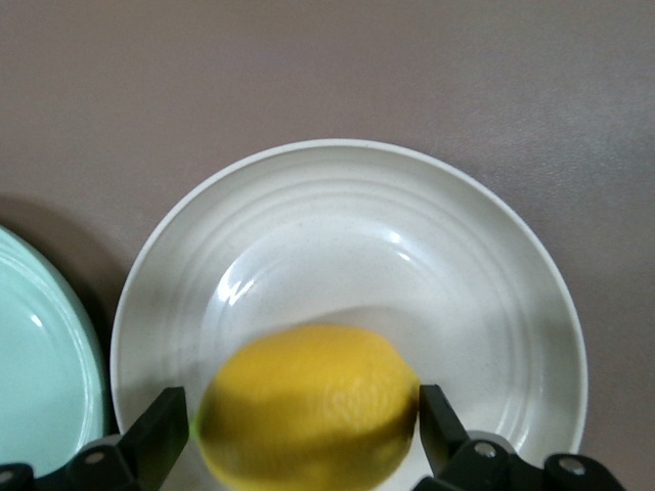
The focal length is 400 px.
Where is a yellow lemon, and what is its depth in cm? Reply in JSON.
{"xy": [308, 410], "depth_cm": 13.0}
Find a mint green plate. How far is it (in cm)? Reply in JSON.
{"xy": [31, 349], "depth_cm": 19.6}
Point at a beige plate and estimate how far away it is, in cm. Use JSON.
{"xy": [409, 235], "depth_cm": 17.0}
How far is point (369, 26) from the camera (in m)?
0.178
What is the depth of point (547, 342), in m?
0.158
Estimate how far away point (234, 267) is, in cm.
18.1
